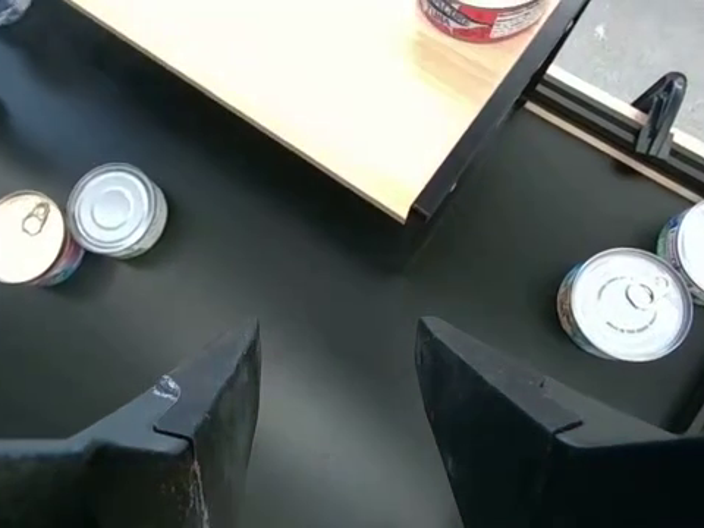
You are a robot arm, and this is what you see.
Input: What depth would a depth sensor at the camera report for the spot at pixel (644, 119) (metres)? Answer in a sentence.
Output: It's roughly 0.44 metres from the lens.
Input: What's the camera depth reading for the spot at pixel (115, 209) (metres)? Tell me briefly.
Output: About 0.42 metres.
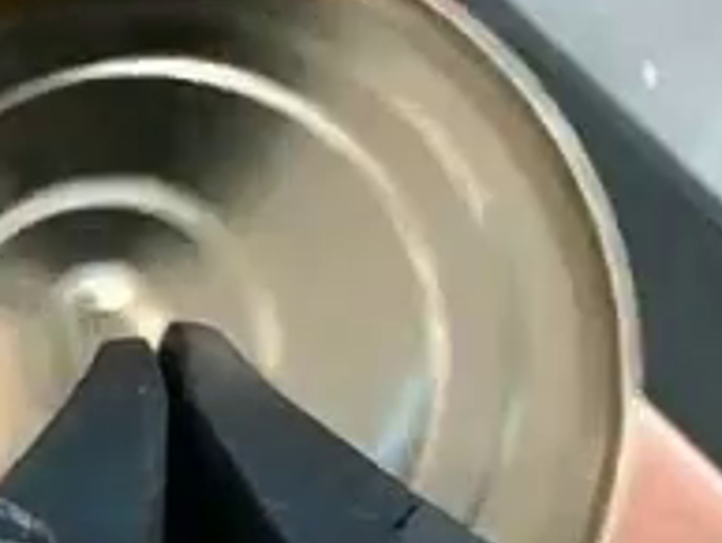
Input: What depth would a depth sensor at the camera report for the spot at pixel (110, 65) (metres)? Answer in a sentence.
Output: It's roughly 0.12 metres from the lens.
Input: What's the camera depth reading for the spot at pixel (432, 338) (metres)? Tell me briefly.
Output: About 0.13 metres.
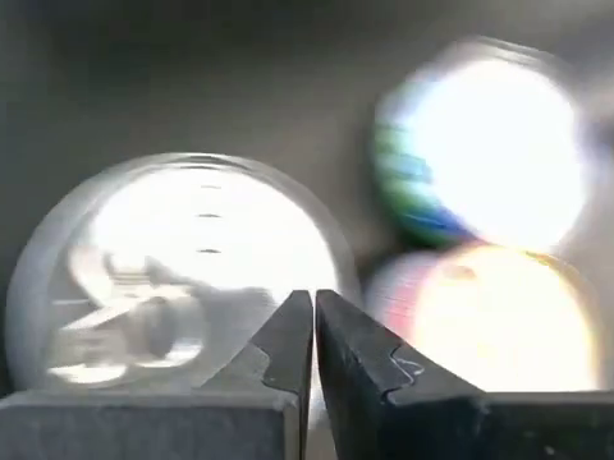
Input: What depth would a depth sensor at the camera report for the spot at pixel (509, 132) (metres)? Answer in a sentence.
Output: It's roughly 0.16 metres from the lens.
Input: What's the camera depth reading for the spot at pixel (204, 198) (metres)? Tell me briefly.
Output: About 0.12 metres.
